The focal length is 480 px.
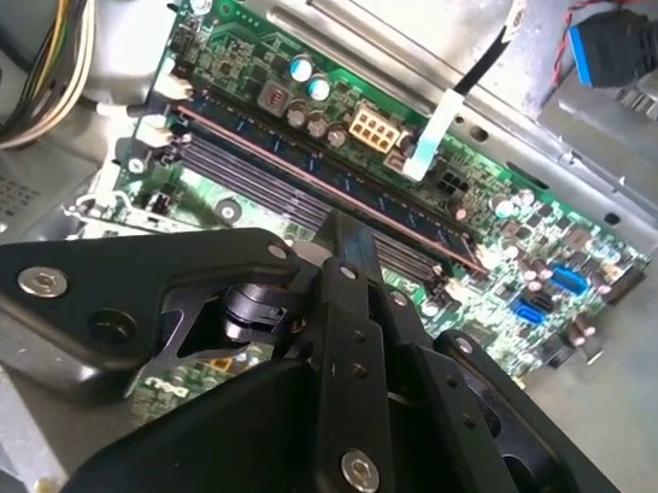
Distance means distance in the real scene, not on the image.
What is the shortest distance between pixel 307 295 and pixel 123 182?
5.27 inches

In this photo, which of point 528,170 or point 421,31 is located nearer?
point 421,31

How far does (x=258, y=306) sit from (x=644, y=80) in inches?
5.39

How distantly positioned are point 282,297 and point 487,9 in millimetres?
152

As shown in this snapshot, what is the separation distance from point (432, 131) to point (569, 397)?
164 mm

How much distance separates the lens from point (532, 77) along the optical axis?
0.206 meters

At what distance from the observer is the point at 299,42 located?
18.5cm

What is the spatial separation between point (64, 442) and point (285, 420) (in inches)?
1.21

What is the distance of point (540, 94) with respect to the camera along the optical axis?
0.210m

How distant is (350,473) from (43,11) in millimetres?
207

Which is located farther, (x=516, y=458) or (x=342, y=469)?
(x=516, y=458)

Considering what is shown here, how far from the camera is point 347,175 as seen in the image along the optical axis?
0.640 feet

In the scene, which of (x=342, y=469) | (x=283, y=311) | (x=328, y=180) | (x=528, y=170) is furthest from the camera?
(x=528, y=170)

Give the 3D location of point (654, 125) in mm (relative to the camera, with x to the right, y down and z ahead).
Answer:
(101, -37, 148)

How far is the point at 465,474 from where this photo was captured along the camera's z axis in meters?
0.068

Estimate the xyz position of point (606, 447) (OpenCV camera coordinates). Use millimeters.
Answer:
(130, 94, 219)

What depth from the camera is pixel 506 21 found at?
174 mm

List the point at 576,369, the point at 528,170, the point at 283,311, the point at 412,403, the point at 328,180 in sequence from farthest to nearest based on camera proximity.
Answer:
the point at 576,369 > the point at 528,170 > the point at 328,180 > the point at 283,311 > the point at 412,403

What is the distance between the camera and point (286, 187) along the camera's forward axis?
0.681ft

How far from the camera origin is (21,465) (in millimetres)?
63

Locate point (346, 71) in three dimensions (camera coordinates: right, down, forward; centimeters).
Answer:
(0.7, -6.9, 18.9)

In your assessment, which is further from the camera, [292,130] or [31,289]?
[292,130]

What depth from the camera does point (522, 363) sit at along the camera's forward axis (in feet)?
0.884
